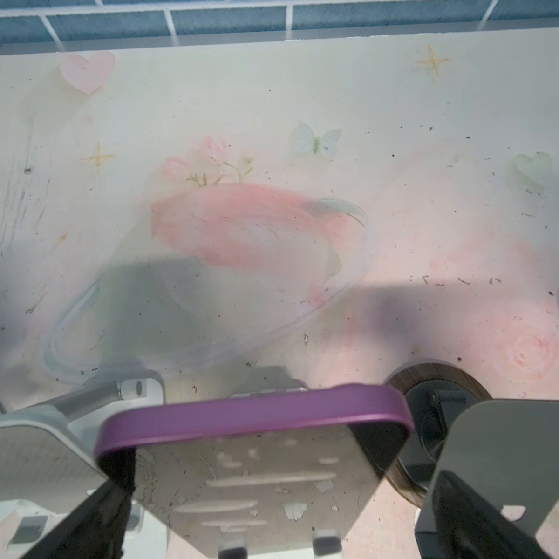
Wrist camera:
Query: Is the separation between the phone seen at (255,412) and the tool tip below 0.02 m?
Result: No
